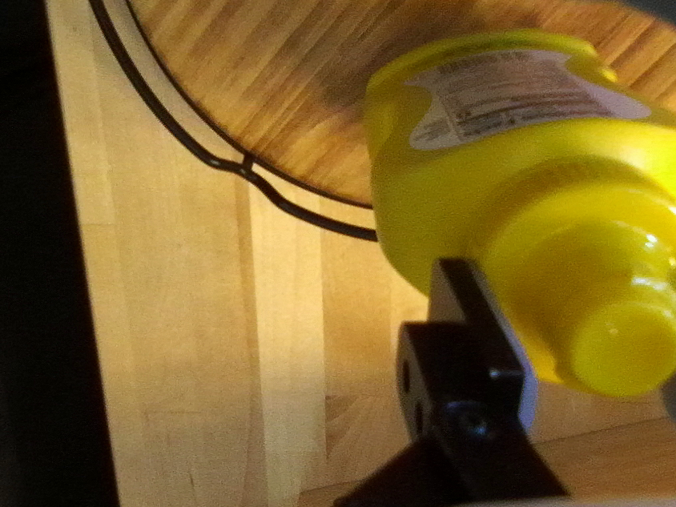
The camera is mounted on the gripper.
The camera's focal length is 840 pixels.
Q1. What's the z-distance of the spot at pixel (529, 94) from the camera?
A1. About 18.1 cm from the camera.

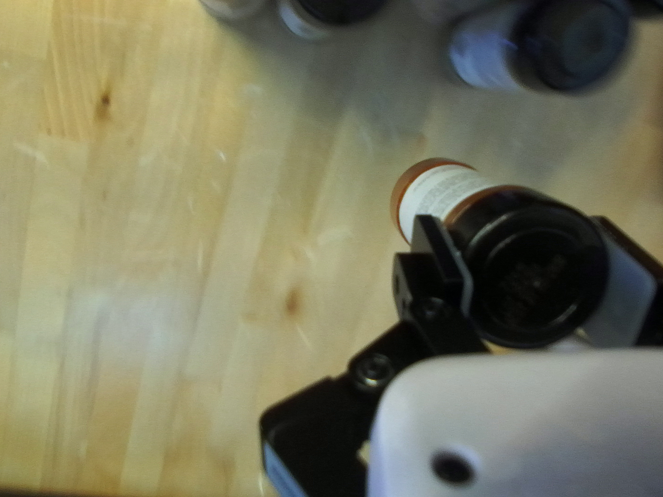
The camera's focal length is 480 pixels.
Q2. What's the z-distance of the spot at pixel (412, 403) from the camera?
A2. About 8.5 cm from the camera.

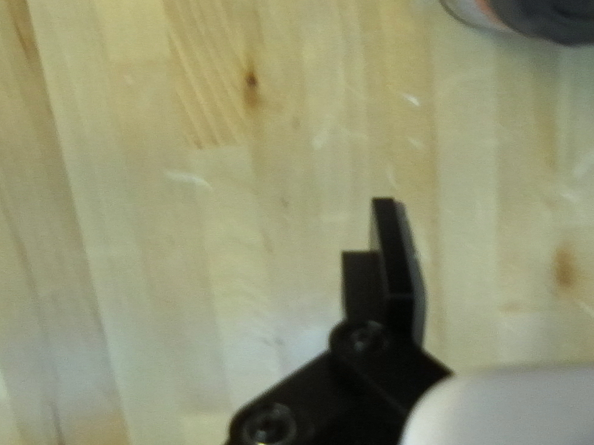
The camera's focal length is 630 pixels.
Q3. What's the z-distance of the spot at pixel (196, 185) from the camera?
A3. About 30.0 cm from the camera.

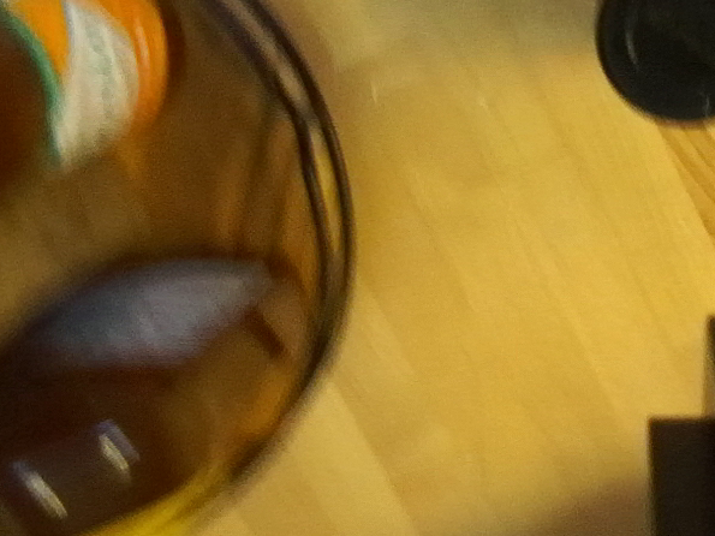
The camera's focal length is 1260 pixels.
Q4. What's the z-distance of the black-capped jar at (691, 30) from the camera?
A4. About 28.4 cm from the camera.

